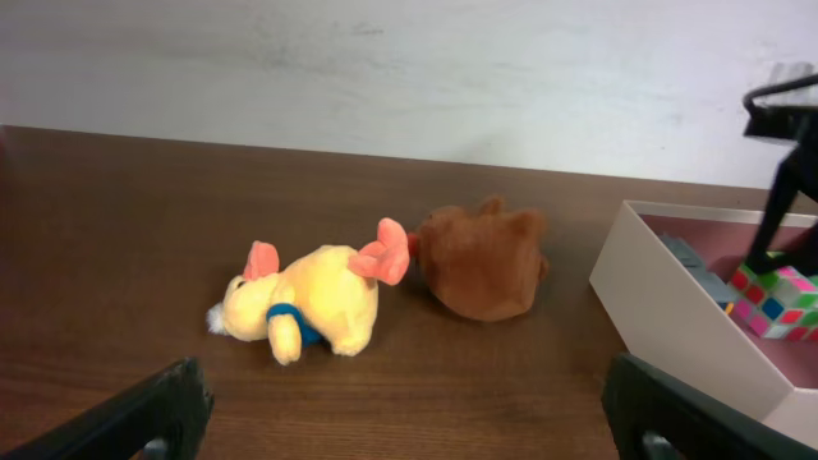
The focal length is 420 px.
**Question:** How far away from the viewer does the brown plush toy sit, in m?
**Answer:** It's roughly 0.328 m from the lens.

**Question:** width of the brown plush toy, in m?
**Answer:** Around 0.097 m, I'd say.

